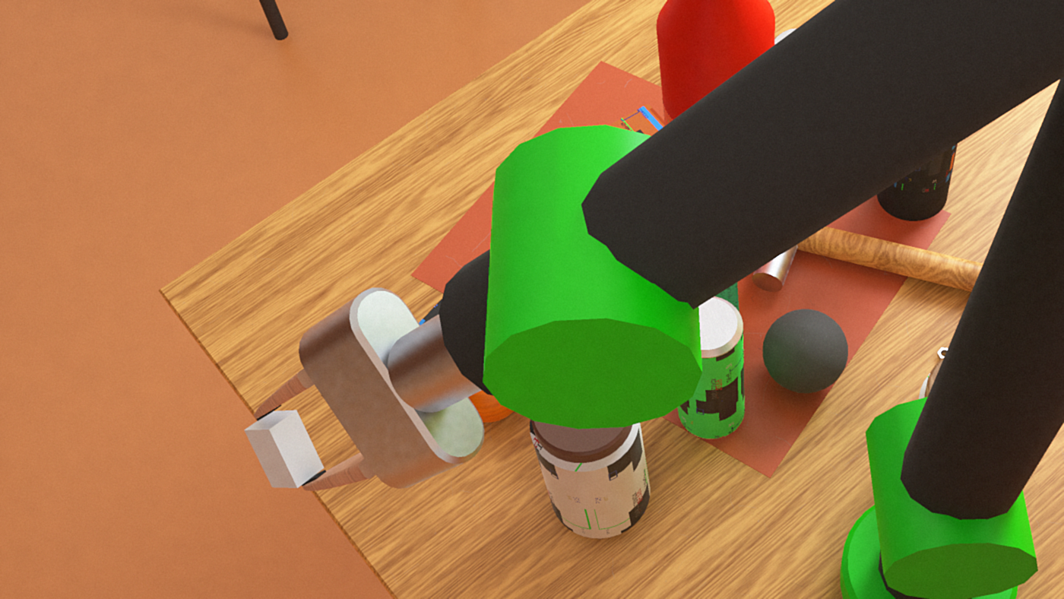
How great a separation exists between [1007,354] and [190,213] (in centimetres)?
190.0

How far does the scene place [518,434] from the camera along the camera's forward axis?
107.9 centimetres

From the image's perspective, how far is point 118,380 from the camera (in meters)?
2.161

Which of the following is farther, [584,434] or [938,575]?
[584,434]

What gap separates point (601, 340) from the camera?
20.80 inches

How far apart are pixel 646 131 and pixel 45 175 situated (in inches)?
62.00

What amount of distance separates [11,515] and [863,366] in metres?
1.482

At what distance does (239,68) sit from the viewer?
99.50 inches

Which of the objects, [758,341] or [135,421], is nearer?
[758,341]

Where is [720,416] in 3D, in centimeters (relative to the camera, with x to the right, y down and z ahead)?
(14.5, 9.1, 101.7)

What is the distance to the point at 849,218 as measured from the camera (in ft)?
3.772

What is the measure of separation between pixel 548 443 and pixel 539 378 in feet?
1.191

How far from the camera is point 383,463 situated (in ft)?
2.334

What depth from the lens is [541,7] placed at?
98.48 inches

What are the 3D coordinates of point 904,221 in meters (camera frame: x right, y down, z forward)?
(0.322, -0.067, 1.140)

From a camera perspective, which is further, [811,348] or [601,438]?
[811,348]

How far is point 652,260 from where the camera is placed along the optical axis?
0.526 meters
